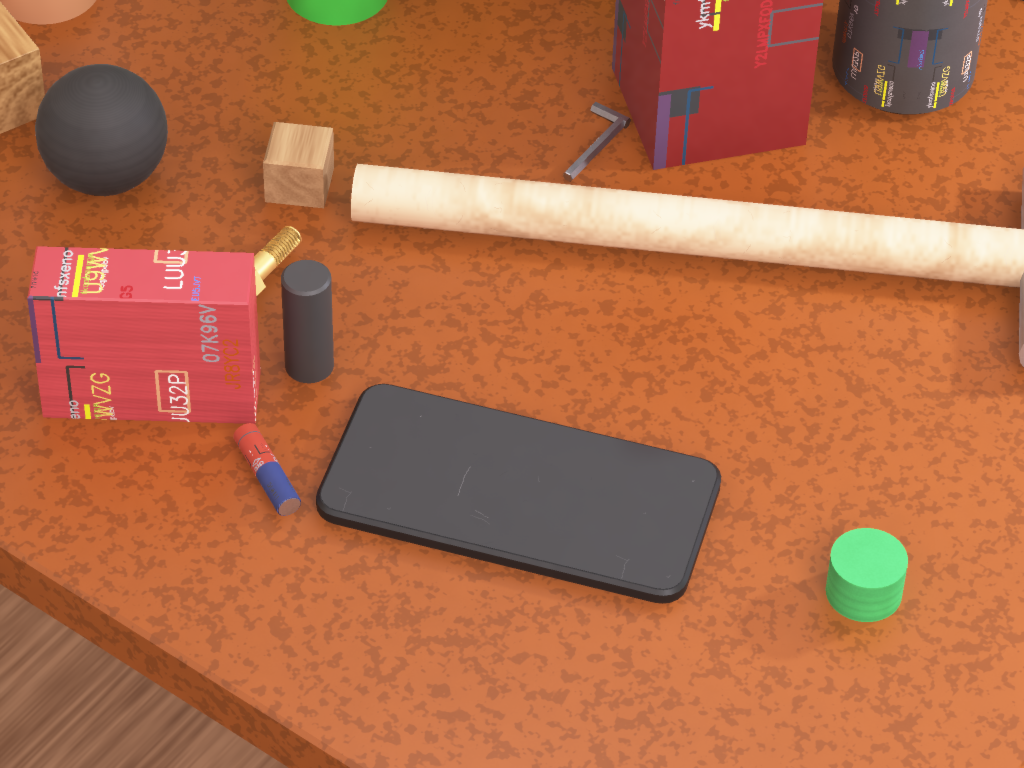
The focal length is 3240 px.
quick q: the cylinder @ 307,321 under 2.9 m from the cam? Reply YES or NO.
YES
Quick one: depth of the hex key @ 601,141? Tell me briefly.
Depth: 1.43 m.
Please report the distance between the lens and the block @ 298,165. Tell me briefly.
Approximately 1.39 m.
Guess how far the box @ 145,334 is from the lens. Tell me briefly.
Approximately 1.28 m.
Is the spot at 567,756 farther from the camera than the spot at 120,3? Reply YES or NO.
NO
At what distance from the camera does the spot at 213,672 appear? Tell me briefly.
1.24 m.
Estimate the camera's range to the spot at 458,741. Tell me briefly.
Maybe 1.22 m.
